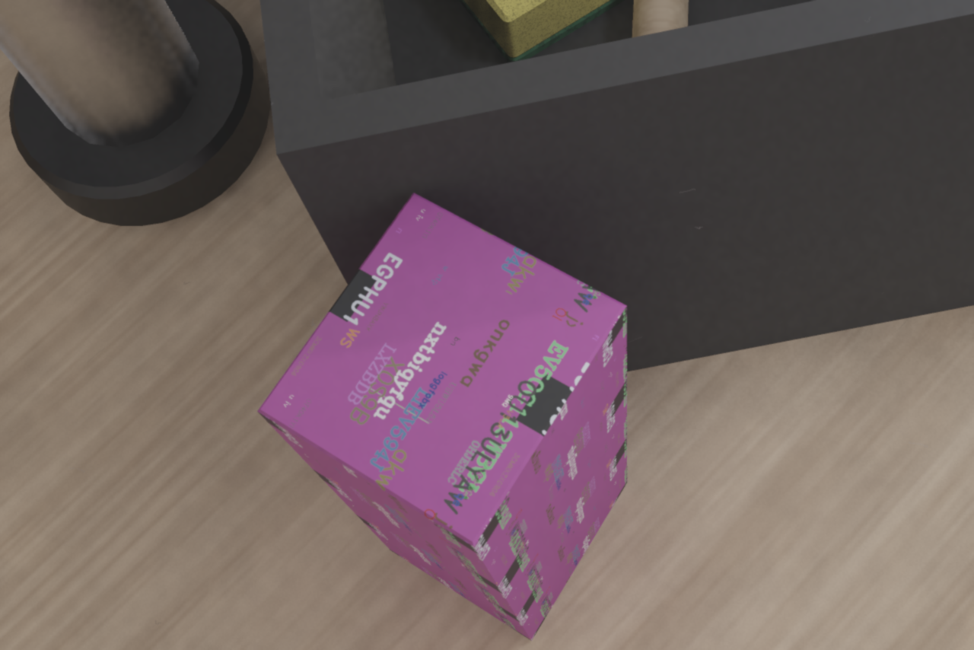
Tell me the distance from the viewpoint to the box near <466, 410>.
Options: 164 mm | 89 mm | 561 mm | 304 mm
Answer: 304 mm
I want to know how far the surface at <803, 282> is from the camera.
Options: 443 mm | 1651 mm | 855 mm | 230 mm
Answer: 443 mm
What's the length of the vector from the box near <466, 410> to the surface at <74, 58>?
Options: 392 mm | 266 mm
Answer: 266 mm
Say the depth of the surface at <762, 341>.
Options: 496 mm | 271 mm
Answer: 496 mm
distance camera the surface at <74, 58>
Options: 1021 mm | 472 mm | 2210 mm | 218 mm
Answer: 472 mm
